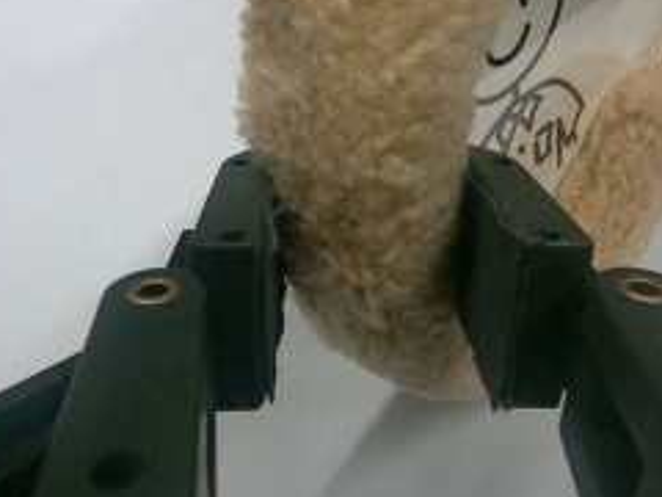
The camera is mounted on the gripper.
**Question:** Find the distance between the surface at (517,390) and the camera. Tell me briefly.
**Answer:** Roughly 8.2 cm from the viewpoint.

**Question:** Distance of the surface at (569,266) relative to the surface at (655,9)? Answer in a sentence.
**Answer:** I'd say 10.3 cm.

**Question:** How far is the surface at (638,67) from where the picture was taken? Answer in a sentence.
**Answer:** The depth is 14.7 cm.

